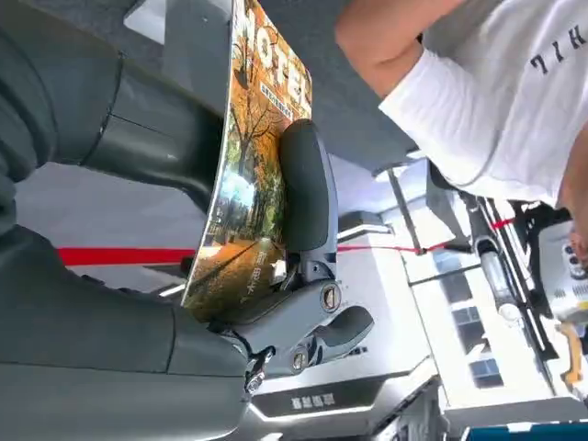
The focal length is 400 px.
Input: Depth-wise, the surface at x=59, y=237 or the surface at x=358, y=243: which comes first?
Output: the surface at x=59, y=237
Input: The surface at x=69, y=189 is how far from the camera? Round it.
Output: 2.6 m
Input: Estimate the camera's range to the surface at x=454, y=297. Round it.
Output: 5.6 m
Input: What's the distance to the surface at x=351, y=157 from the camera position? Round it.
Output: 3.4 m
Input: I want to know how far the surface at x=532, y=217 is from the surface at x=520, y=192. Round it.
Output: 1.1 m
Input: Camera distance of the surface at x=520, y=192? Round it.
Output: 0.7 m
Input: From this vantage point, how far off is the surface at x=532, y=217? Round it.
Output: 1.6 m
